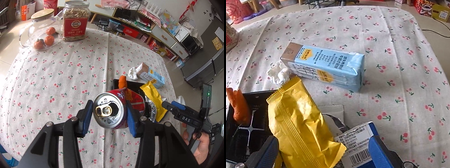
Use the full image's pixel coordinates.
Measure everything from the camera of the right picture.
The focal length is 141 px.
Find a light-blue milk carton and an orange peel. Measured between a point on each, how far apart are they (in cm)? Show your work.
Light-blue milk carton: pixel (328, 67), depth ≈ 16.9 cm
Orange peel: pixel (239, 106), depth ≈ 18.6 cm
Gap across the image ≈ 14.3 cm
Depth gap = 18.6 − 16.9 = 1.7 cm
Straight-line distance = √(gap across the image² + depth gap²) = √(14.3² + 1.7²) = 14.4 cm
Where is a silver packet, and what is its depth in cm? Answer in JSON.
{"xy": [335, 113], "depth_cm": 19.2}
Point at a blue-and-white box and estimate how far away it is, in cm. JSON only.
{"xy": [355, 152], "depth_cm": 13.7}
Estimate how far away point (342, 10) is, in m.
0.29
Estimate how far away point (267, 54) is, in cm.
27.5
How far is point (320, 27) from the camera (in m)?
0.28
